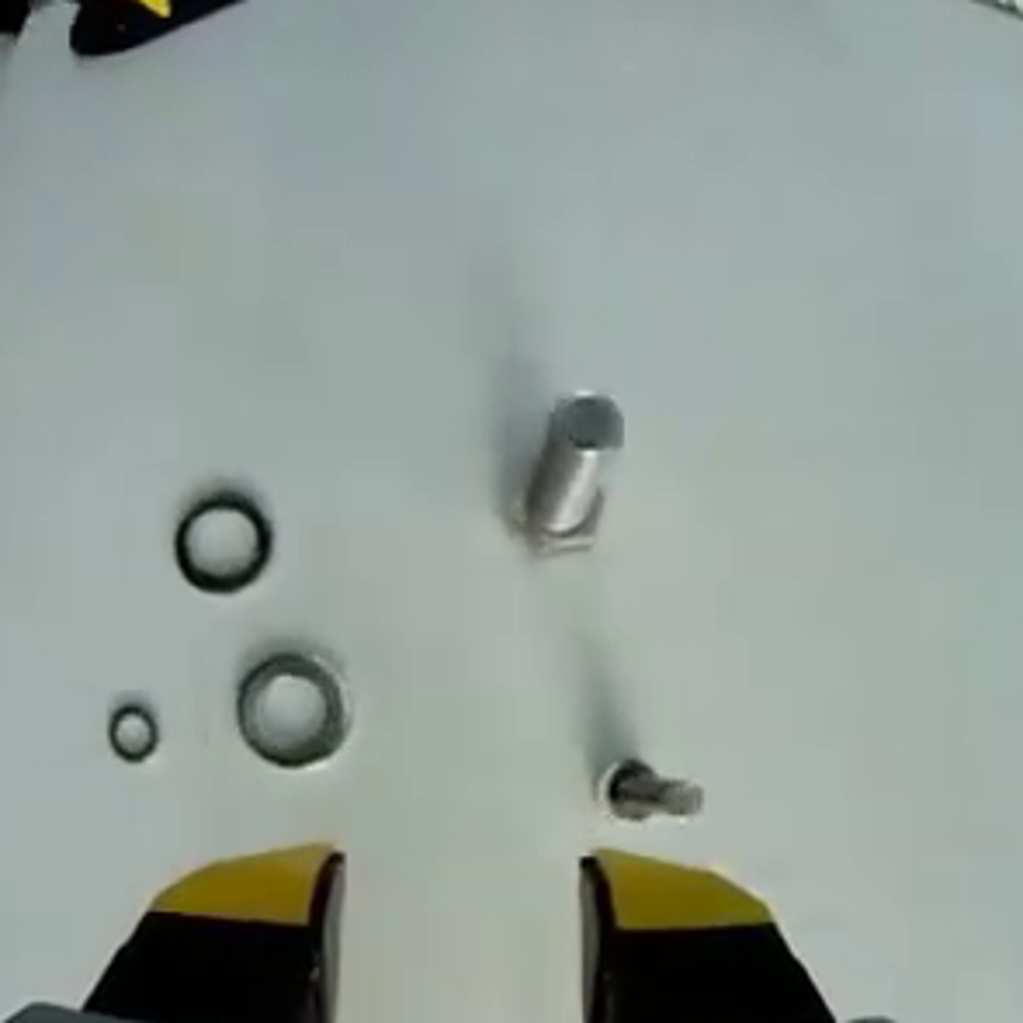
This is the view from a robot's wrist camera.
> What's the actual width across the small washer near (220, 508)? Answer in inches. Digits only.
1.3
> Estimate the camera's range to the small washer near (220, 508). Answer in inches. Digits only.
9.4
